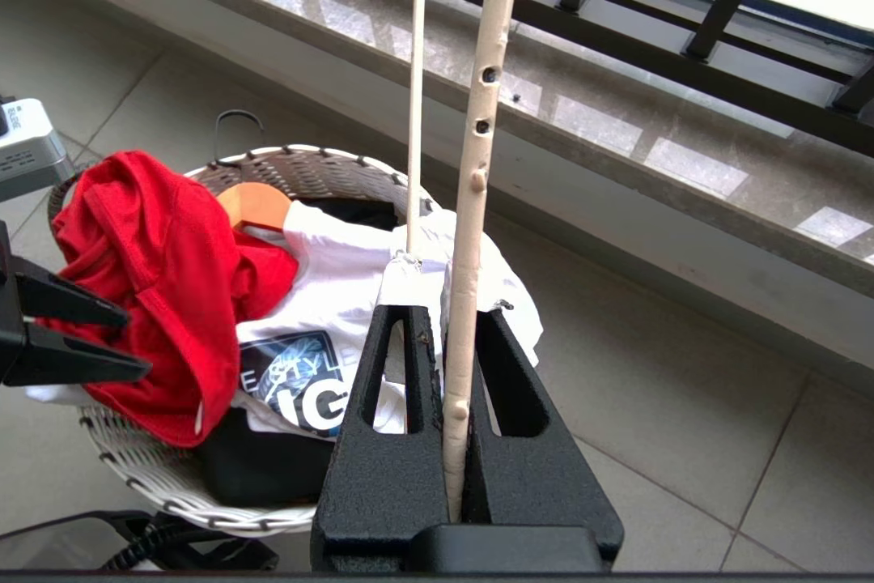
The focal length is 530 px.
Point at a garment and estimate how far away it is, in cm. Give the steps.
Position in the image: (197, 278)
Edges: (56, 235), (238, 347)
Apparent size = √((238 − 56)² + (347 − 235)²) = 214 px
True size ≈ 16.7 cm
Distance = focal length × true size ÷ apparent size = 530 × 16.7 ÷ 214 = 41.4 cm
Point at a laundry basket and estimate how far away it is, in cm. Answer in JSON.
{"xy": [308, 171], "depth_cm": 52.5}
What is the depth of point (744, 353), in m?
0.701
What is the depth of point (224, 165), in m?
0.515
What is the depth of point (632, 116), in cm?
52.8
